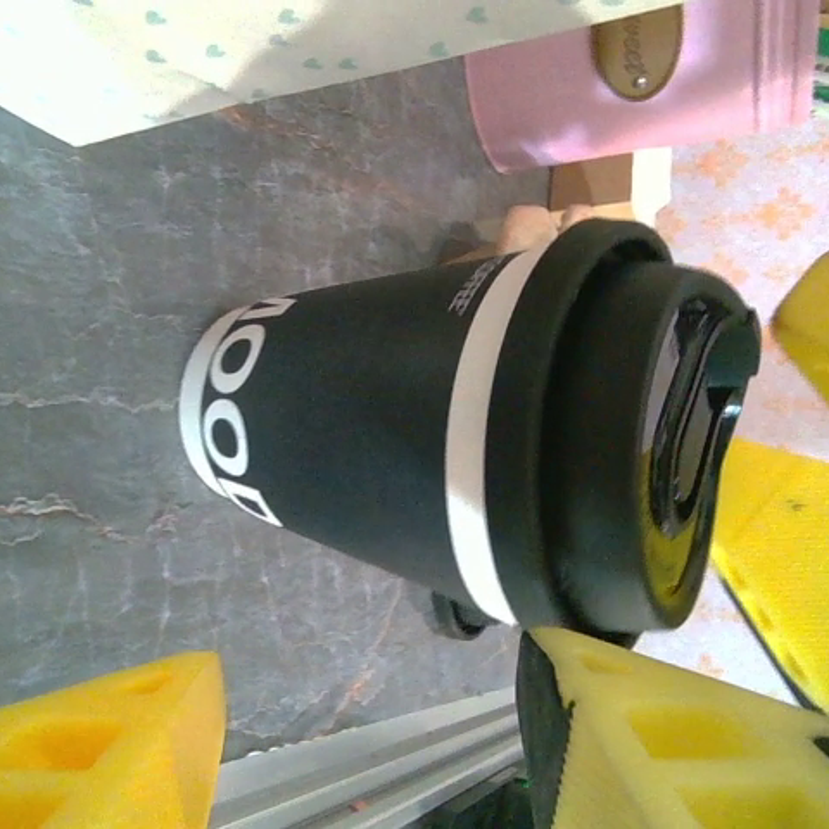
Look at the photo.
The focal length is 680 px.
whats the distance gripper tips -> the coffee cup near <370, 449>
0.051 meters in a straight line.
